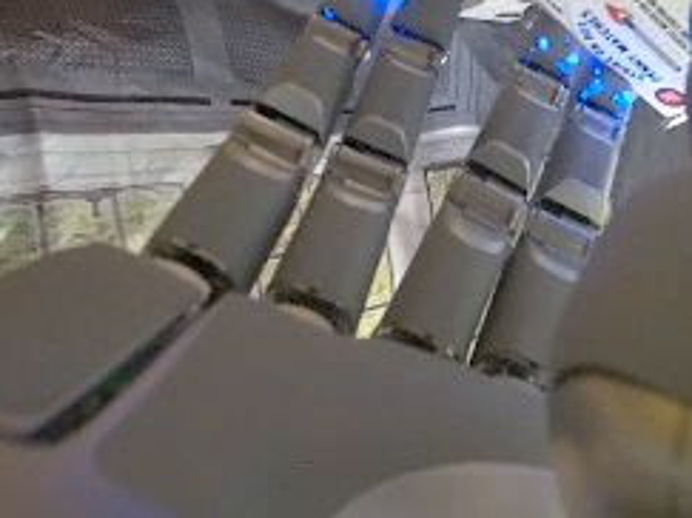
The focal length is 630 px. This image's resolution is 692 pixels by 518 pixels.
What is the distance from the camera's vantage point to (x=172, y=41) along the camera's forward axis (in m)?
0.585

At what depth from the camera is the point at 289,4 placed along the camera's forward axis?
70.0 centimetres

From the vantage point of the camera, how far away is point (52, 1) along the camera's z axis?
543 millimetres

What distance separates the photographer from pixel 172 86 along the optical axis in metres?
0.577

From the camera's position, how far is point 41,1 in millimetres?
538

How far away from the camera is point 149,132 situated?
0.561 m

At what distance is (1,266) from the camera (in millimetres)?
494

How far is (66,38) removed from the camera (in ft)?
1.742

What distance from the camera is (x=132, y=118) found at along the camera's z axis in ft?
1.819

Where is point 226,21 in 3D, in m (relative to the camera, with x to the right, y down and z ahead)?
(-0.111, -0.215, 0.627)
